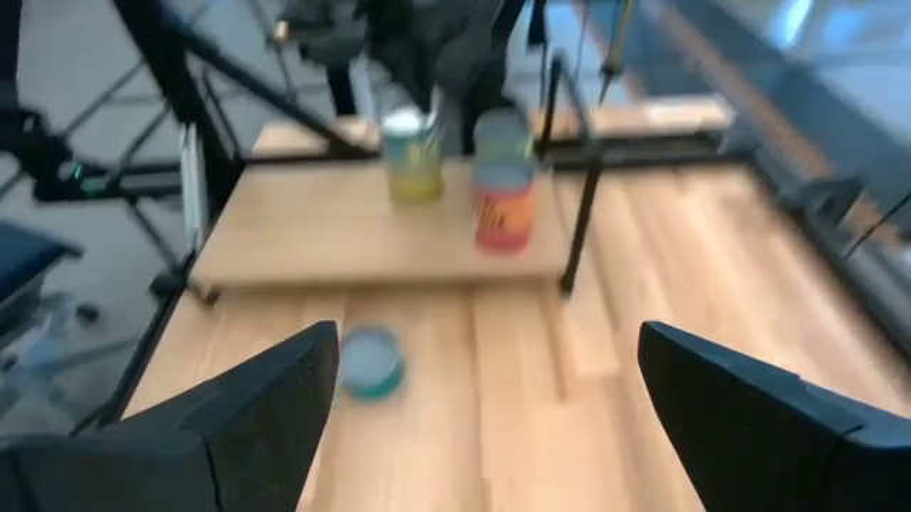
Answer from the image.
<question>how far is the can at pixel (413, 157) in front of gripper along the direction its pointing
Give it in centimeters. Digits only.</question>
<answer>42.6</answer>
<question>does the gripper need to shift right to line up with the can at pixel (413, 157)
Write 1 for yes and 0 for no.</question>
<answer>0</answer>
